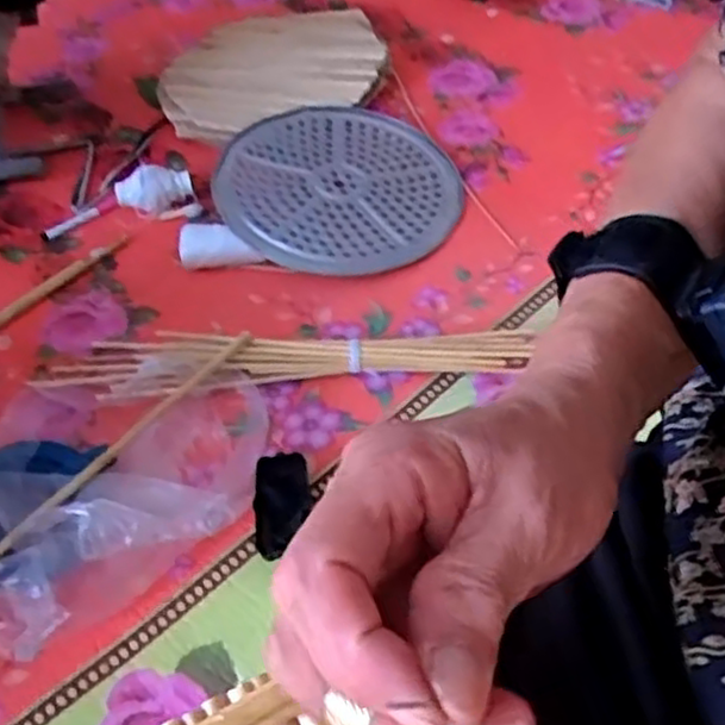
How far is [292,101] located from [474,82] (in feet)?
1.052

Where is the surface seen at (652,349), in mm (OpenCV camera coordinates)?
(103, -5, 296)

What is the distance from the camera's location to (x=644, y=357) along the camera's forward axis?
0.291 metres

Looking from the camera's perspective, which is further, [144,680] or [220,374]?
[220,374]

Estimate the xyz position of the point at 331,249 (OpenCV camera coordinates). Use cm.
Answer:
(-3.8, -13.8, 102.6)

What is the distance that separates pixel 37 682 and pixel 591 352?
62.5 cm

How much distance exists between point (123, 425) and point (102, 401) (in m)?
0.048

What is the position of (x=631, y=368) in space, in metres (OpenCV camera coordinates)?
(0.091, 0.002, 0.283)

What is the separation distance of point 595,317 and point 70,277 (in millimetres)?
885

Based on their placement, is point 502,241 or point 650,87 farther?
point 650,87

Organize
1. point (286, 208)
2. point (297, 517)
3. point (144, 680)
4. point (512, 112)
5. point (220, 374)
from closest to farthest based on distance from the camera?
point (144, 680), point (297, 517), point (220, 374), point (286, 208), point (512, 112)

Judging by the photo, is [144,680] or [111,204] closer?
[144,680]

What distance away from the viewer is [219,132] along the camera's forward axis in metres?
1.202

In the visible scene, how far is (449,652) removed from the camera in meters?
0.192

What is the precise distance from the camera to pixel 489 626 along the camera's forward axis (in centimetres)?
19.6

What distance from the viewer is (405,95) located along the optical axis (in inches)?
51.54

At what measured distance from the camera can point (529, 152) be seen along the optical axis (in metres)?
1.187

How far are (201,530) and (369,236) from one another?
0.448 m

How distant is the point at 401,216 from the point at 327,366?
0.905ft

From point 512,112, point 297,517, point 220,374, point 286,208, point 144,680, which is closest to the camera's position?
point 144,680

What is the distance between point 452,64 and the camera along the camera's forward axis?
1390 millimetres

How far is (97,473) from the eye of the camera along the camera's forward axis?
0.795 meters

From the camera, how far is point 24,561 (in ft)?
2.372
